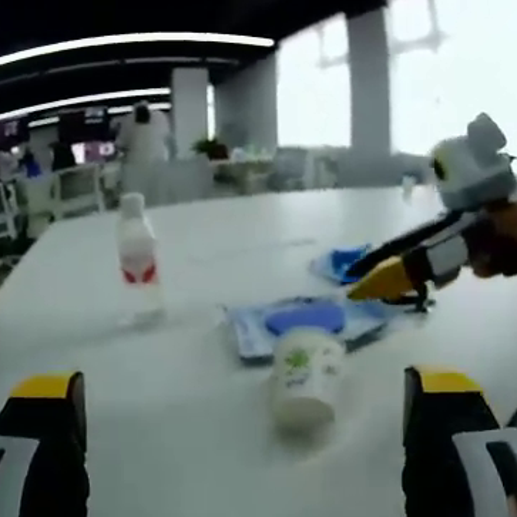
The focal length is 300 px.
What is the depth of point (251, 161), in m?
3.502
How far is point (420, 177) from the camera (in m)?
2.402
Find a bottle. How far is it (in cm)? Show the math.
Location: (136, 232)
Endpoints: (120, 259), (156, 255)
Span in pixels = √((156 - 120)² + (259 - 255)²) = 36 px
True span ≈ 4.7 cm
Distance from the camera = focal length · true span / span in pixels = 300 · 4.7 / 36 = 39.2 cm
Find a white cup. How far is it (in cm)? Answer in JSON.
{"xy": [309, 353], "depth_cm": 25.1}
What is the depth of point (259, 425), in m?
0.242
